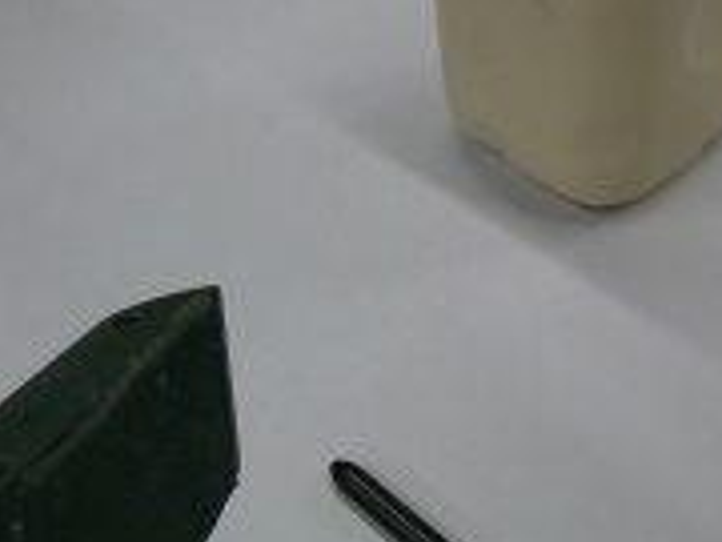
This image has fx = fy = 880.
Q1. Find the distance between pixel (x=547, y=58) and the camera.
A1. 22.6 centimeters.

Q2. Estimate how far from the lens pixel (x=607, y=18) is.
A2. 20.3 centimeters.

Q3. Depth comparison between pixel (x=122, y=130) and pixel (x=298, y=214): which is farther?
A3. Pixel (x=122, y=130).

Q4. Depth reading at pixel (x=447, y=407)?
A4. 22.4 centimeters.

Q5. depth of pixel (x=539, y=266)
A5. 25.1 centimeters.

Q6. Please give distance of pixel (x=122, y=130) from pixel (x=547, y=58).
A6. 16.2 centimeters.

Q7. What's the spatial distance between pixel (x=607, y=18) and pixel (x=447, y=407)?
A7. 10.5 centimeters.

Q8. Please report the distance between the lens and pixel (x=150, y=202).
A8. 29.4 centimeters.

